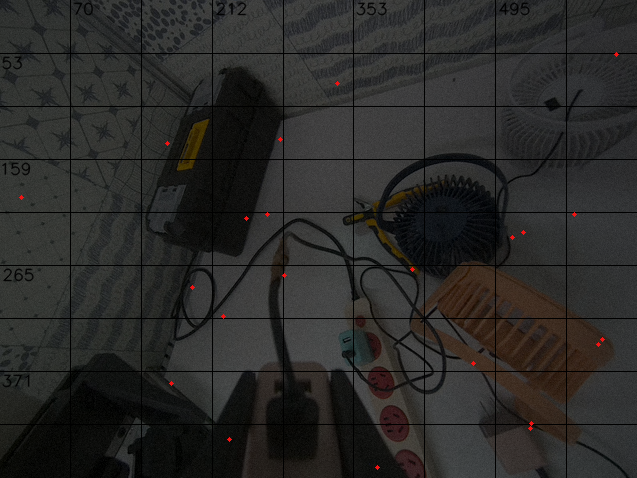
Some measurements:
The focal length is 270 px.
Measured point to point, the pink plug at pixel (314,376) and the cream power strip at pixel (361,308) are 14 inches apart.
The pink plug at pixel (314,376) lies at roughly 3 inches from the camera.
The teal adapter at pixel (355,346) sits 15 inches from the camera.
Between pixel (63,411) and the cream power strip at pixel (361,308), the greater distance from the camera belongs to the cream power strip at pixel (361,308).
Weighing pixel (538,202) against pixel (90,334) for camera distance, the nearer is pixel (538,202).
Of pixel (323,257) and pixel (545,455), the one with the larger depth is pixel (323,257).
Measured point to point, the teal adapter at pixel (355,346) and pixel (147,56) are 32 inches apart.
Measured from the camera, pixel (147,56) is 25 inches away.
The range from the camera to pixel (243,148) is 25 inches.
